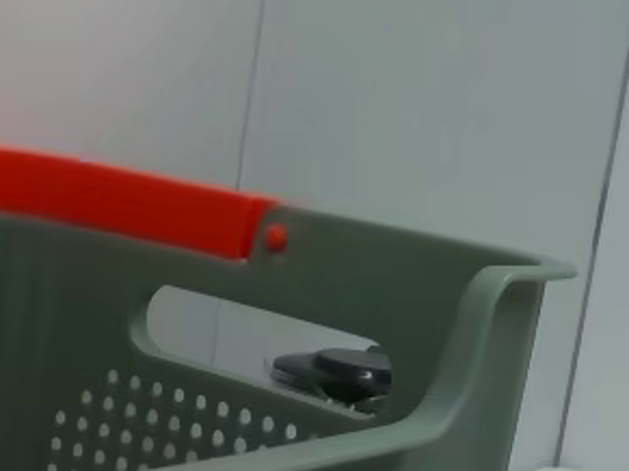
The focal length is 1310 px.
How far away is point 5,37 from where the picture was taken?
0.510 metres

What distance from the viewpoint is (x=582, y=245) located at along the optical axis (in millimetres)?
926

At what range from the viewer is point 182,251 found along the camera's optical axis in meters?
0.468

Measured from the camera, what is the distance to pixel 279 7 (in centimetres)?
62.6

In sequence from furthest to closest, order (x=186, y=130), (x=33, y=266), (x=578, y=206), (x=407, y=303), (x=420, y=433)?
(x=578, y=206) > (x=186, y=130) > (x=33, y=266) > (x=407, y=303) > (x=420, y=433)

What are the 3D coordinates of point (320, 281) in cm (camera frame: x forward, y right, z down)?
(43.2, 0.2, 1.5)

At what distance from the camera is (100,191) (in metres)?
0.487

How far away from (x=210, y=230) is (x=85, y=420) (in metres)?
0.089

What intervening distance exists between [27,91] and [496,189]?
37.1 centimetres

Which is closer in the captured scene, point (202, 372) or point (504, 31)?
point (202, 372)

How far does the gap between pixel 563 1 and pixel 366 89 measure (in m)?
0.207

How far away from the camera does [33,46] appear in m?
0.521

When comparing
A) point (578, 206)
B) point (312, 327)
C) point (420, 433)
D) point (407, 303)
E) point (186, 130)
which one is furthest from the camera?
point (578, 206)

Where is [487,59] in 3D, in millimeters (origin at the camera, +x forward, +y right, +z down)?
(779, 102, -104)

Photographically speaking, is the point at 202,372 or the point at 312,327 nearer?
the point at 202,372

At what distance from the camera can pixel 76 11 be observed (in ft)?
1.752

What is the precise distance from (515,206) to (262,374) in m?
0.249

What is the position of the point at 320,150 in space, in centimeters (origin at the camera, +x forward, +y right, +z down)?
(67.2, 0.3, -4.4)

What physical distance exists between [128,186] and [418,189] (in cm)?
29.6

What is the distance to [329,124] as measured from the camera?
0.672 metres

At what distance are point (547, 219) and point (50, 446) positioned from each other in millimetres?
470

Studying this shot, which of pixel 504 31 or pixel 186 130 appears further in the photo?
pixel 504 31

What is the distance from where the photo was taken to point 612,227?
935 mm
